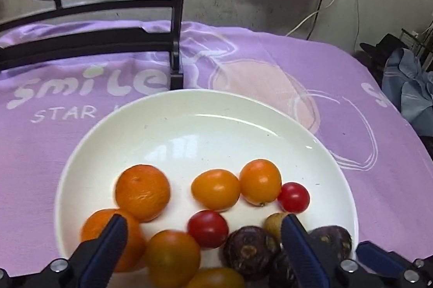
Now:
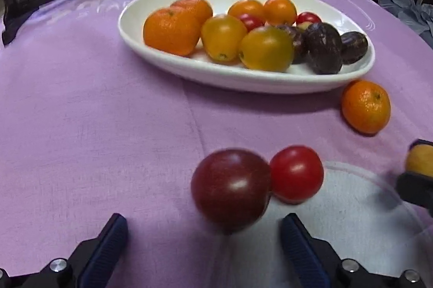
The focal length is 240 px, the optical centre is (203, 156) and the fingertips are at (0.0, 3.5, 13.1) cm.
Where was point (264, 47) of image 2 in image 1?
out of view
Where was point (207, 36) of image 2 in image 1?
[152, 262]
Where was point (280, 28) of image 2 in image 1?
[247, 233]
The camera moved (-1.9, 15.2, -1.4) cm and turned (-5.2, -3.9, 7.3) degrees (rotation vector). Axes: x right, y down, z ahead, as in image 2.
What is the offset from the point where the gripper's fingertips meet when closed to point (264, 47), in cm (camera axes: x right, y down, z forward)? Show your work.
Same point in image 1: out of view, so can't triangulate
Depth ≈ 14.8 cm
Right of the camera ≈ 4.2 cm
Down from the camera ≈ -7.5 cm
Offset = (right, down, depth) - fingertips = (4.2, -7.5, 14.8) - (0.0, 3.5, 13.1) = (4.2, -11.0, 1.7) cm
Between the fingers? no
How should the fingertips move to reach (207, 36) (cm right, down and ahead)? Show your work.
Same point in image 1: (152, 262)
Lens distortion: too large to triangulate
Depth ≈ 16.5 cm
Right of the camera ≈ 0.3 cm
Down from the camera ≈ -9.1 cm
Offset = (right, down, depth) - fingertips = (0.3, -9.1, 16.5) - (0.0, 3.5, 13.1) = (0.3, -12.6, 3.4) cm
Between the fingers? no
